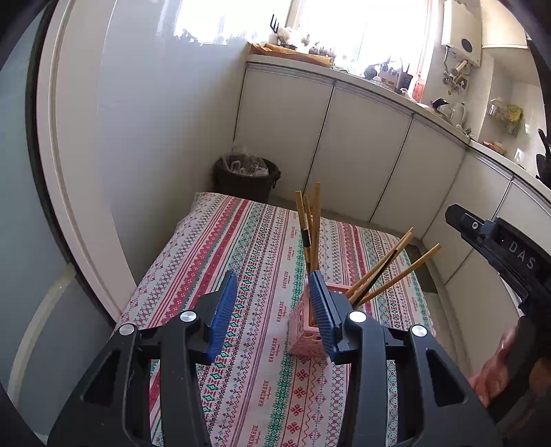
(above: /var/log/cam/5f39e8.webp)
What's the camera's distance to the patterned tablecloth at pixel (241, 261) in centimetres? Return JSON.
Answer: {"value_cm": 41}
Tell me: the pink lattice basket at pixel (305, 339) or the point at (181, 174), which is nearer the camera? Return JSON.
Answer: {"value": "pink lattice basket at pixel (305, 339)"}
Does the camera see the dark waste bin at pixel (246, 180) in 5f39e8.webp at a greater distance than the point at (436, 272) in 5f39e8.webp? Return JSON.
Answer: {"value": false}
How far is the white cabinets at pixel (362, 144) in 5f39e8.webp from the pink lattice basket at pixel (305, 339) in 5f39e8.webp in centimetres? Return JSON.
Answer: {"value_cm": 91}
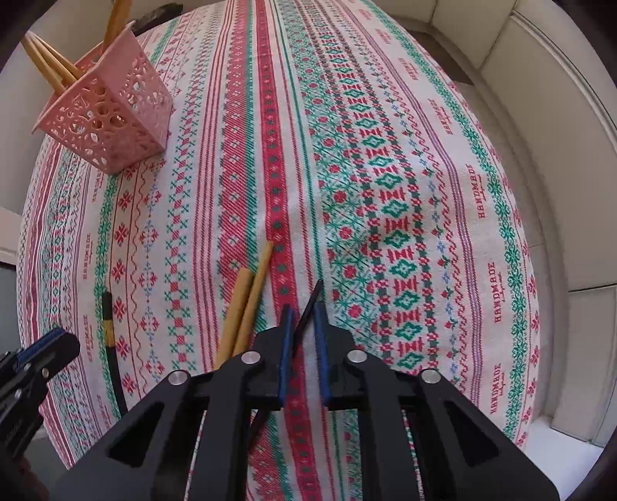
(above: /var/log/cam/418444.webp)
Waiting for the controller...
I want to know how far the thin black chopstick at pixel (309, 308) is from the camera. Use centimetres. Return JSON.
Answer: {"value_cm": 12}
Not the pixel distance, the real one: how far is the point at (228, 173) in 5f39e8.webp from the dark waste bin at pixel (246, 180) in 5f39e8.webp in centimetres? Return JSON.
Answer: {"value_cm": 8}
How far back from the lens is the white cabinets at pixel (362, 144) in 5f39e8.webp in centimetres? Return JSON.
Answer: {"value_cm": 89}
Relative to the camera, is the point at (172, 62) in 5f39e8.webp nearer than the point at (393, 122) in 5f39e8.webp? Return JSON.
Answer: {"value": true}
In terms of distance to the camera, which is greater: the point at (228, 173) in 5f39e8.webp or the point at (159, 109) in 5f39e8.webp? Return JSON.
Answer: {"value": "point at (228, 173) in 5f39e8.webp"}
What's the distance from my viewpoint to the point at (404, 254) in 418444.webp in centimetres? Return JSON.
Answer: {"value_cm": 12}
